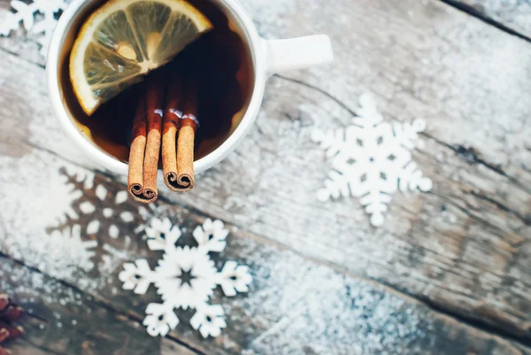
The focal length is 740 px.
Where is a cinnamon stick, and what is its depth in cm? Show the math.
Pixel: (152, 137)
Opposite edges: (150, 202), (156, 74)
Apparent span = sqrt((156 - 150)^2 + (202 - 74)^2) = 128 px
Real span ≈ 4.9 cm
Depth = focal length * real span / apparent span = 740 * 4.9 / 128 = 28.3 cm
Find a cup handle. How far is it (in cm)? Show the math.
Pixel: (297, 53)
Opposite edges: (267, 57), (331, 48)
Apparent span = sqrt((331 - 267)^2 + (57 - 48)^2) = 65 px
Real span ≈ 2.4 cm
Depth = focal length * real span / apparent span = 740 * 2.4 / 65 = 27.3 cm
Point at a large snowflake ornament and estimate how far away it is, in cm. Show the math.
Pixel: (372, 159)
Opposite edges: (371, 222), (373, 96)
Apparent span = sqrt((373 - 371)^2 + (222 - 96)^2) = 126 px
Real span ≈ 6.0 cm
Depth = focal length * real span / apparent span = 740 * 6.0 / 126 = 35.2 cm
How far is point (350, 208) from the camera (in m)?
0.36
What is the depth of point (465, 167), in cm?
36.1
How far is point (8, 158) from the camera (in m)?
0.34
